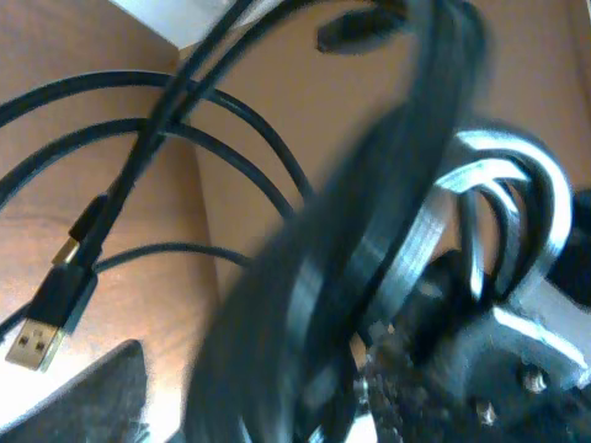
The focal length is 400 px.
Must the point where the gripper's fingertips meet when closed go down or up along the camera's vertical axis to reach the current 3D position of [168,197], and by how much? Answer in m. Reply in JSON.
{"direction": "up", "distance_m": 0.083}

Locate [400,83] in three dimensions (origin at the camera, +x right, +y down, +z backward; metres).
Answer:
(0.211, -0.280, -0.825)

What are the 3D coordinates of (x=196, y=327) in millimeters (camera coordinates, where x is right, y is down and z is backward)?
(-208, 222, -819)

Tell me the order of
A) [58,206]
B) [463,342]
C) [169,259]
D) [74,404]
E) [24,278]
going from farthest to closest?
[169,259] → [58,206] → [24,278] → [463,342] → [74,404]

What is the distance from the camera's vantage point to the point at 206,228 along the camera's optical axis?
93.7 centimetres

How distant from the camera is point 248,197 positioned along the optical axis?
930mm

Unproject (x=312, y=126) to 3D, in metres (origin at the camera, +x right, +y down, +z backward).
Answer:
(0.034, -0.209, -0.883)

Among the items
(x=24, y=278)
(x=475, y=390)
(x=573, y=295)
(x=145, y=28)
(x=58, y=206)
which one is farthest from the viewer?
(x=145, y=28)

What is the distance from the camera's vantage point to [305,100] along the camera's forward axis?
0.89m

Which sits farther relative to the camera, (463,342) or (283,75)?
(283,75)

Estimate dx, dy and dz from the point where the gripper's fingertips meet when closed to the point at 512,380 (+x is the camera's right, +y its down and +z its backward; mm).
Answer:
(89, 26, -60)

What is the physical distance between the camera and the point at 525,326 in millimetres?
137

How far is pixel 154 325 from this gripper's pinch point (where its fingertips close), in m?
0.66

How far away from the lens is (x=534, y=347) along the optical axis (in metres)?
0.14

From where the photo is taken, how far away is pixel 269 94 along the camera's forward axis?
911 millimetres

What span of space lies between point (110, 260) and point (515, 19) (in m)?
0.82

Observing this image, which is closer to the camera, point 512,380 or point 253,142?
point 512,380

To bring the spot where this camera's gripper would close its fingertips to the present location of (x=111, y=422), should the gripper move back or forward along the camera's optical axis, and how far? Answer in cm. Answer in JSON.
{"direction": "back", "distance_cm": 2.4}

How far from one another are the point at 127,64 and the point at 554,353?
0.80 meters

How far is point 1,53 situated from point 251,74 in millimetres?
535

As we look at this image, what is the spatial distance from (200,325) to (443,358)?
76.9cm

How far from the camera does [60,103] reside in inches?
22.05

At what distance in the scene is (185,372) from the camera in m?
0.75

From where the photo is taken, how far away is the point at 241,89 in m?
0.93

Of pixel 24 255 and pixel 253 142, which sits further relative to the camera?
pixel 253 142

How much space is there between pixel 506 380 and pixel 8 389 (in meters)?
0.49

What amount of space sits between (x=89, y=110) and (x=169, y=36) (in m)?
0.37
